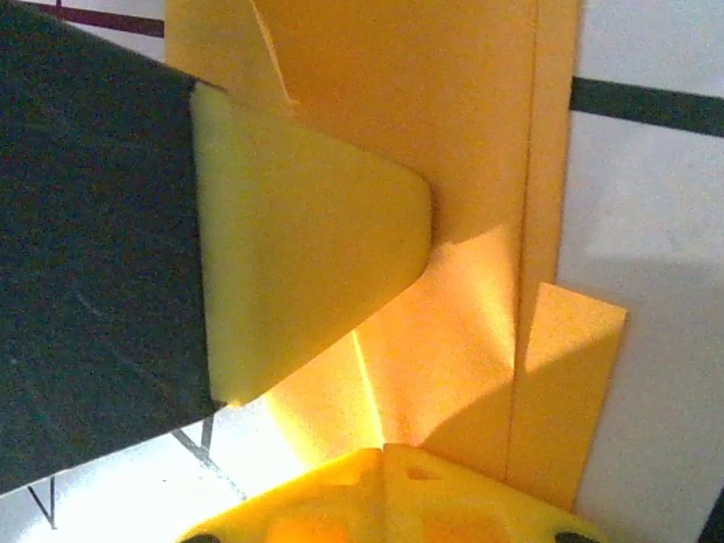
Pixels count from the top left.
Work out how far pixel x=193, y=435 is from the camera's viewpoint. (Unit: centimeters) 14.1 centimeters from the camera.
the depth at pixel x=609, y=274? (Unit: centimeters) It's about 6.7 centimeters away.
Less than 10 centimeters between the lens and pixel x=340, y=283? yep
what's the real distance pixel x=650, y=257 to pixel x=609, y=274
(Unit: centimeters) I get 0.5 centimeters.
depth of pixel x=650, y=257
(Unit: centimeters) Estimated at 6.4 centimeters.
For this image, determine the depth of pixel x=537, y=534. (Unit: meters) Approximately 0.062 meters.
